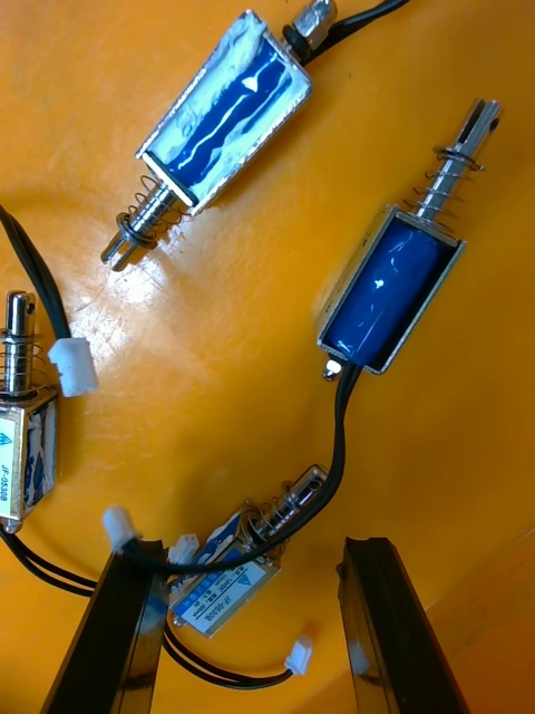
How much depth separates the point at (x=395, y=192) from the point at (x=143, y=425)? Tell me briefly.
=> Around 2.2 centimetres, I think.
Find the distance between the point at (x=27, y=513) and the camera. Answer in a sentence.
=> I'd say 10.6 centimetres.
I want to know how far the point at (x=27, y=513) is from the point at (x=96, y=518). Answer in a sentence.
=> That's roughly 2.0 centimetres.
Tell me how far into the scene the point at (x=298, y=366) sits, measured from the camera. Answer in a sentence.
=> The depth is 10.1 centimetres.
